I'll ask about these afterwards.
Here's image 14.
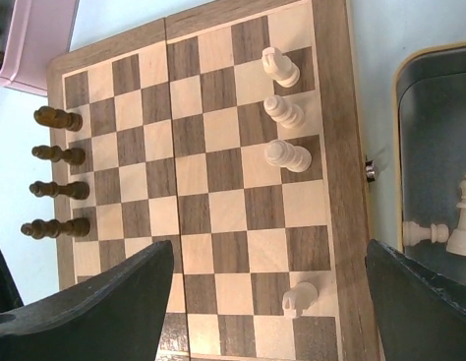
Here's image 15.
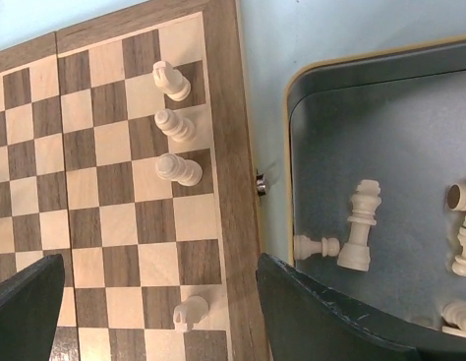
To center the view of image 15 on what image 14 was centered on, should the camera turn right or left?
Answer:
Left
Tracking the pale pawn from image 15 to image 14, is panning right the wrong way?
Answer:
No
